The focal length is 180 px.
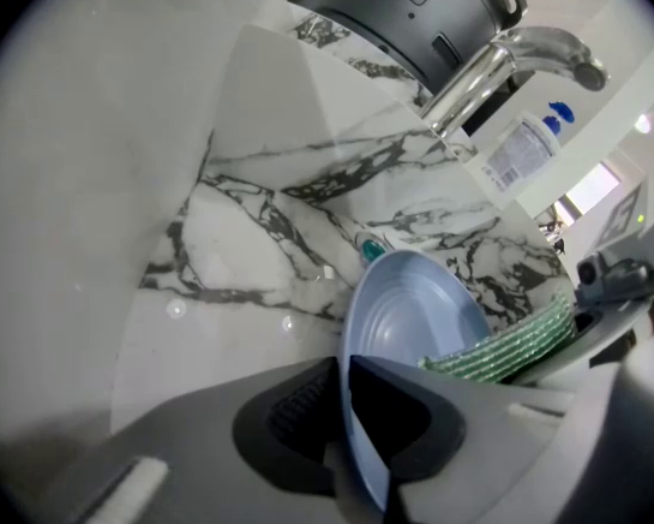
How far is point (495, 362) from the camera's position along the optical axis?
63 millimetres

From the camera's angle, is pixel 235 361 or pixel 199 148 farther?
pixel 199 148

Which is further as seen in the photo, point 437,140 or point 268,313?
point 437,140

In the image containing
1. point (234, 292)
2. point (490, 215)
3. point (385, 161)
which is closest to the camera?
point (234, 292)

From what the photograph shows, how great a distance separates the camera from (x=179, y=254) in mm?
99

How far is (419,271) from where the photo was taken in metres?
0.18

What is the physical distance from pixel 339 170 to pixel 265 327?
151 mm

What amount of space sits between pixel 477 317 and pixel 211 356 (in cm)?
26.9

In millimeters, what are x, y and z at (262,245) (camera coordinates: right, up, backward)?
(-50, 13, -135)

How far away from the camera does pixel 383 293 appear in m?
0.15

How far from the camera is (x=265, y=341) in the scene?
99 millimetres

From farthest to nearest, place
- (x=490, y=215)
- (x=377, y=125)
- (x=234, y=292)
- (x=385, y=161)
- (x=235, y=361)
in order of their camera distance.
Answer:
(x=490, y=215) → (x=385, y=161) → (x=377, y=125) → (x=234, y=292) → (x=235, y=361)

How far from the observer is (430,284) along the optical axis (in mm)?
189

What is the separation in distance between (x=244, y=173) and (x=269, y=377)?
0.17 meters

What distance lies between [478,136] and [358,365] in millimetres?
333

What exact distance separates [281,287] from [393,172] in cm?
15.4

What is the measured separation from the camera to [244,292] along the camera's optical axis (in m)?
0.11

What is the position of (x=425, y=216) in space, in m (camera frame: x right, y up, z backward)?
(0.131, 0.062, -0.219)

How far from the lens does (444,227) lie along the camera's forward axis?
0.24 meters

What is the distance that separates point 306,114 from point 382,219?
14.7 cm

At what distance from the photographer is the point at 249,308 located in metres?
0.10

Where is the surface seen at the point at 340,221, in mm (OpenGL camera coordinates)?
(15, 46, -205)

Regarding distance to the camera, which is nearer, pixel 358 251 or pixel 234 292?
pixel 234 292
